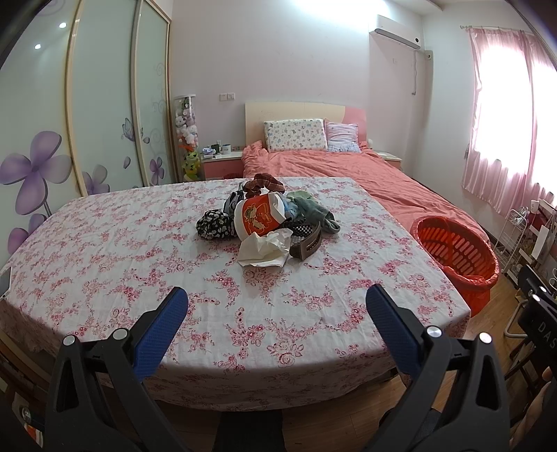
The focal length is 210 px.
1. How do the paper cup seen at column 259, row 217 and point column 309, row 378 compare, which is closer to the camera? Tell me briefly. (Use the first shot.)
Should be point column 309, row 378.
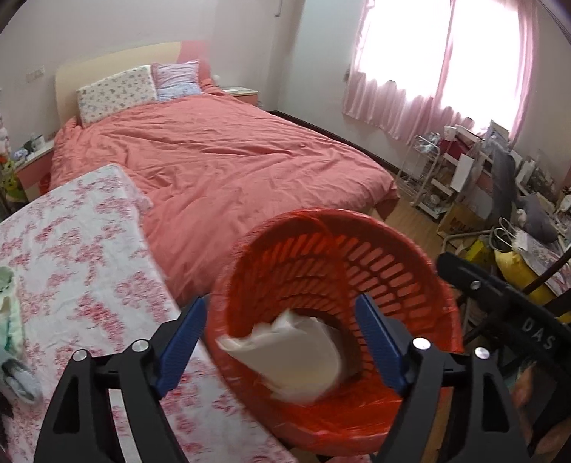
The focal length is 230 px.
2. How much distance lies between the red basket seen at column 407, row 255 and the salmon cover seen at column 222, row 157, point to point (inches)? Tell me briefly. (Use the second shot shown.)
Best guess: 32.9 inches.
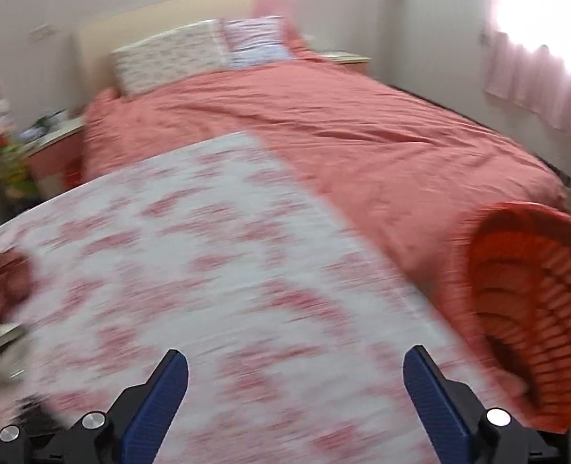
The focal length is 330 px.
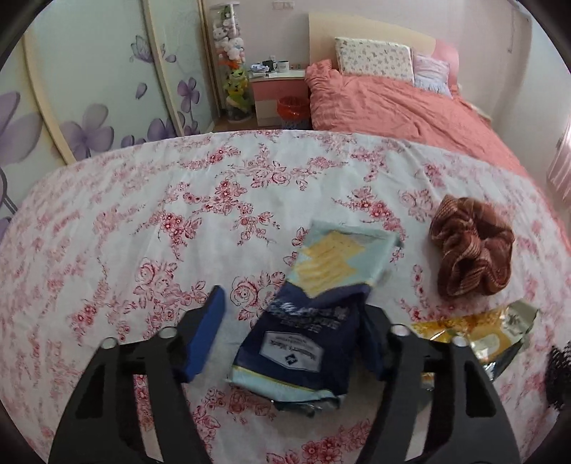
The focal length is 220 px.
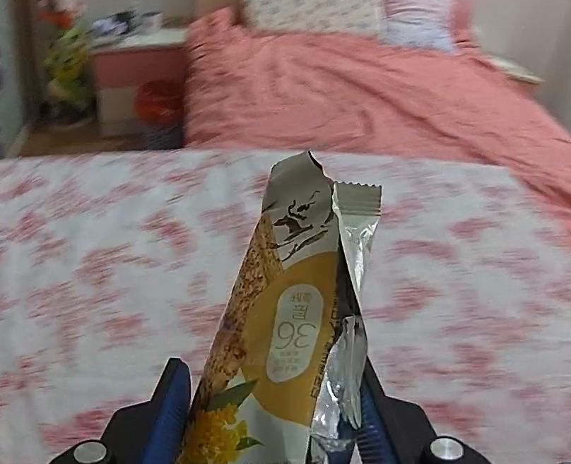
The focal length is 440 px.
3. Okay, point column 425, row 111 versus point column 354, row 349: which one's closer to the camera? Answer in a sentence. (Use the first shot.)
Pretty sure it's point column 354, row 349.
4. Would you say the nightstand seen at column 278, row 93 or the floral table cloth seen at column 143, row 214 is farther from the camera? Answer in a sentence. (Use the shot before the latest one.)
I'd go with the nightstand.
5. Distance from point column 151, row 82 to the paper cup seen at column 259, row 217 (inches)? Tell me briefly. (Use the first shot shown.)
83.8 inches or so.
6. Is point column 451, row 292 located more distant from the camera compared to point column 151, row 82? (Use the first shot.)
No.
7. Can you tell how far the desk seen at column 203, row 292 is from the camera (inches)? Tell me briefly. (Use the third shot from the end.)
9.0 inches.
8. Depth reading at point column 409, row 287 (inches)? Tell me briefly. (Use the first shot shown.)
Depth: 11.3 inches.
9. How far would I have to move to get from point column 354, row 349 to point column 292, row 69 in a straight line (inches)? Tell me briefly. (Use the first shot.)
Approximately 105.6 inches.
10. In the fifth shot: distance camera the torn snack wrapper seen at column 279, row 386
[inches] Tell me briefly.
Close to 3.7 inches.
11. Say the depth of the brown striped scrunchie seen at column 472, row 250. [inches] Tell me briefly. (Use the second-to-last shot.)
3.8 inches or so.
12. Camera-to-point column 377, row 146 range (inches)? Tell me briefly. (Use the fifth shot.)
42.1 inches or so.
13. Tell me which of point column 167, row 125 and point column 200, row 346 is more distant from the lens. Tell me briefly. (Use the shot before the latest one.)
Point column 167, row 125, I'd say.
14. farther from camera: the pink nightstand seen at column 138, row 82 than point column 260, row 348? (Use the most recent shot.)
Yes.
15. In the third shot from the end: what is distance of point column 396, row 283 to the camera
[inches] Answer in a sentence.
I'd say 8.9 inches.
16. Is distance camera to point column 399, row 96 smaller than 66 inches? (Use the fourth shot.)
Yes.
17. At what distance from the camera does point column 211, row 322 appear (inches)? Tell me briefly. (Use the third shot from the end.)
8.3 inches.
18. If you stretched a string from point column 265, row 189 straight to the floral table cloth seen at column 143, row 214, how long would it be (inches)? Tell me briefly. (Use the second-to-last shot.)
Around 4.6 inches, point to point.
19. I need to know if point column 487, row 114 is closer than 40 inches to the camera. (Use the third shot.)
No.
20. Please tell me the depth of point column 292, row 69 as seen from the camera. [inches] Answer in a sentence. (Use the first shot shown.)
That's 79.0 inches.
